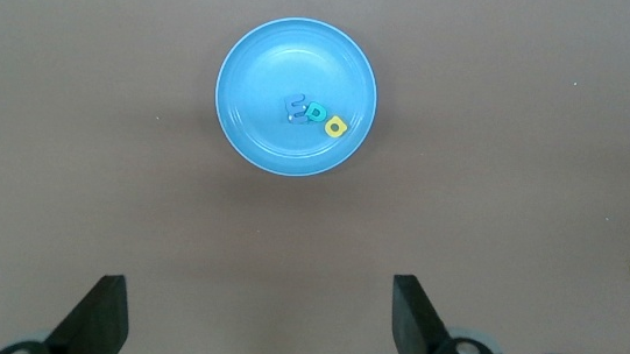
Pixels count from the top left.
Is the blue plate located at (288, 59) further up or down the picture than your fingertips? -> up
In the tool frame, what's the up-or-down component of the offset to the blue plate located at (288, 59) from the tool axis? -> 3.7 inches up
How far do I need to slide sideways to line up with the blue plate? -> 0.3 inches right
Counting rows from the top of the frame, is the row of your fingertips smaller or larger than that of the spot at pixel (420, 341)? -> smaller
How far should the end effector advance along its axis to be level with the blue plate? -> around 16.1 inches
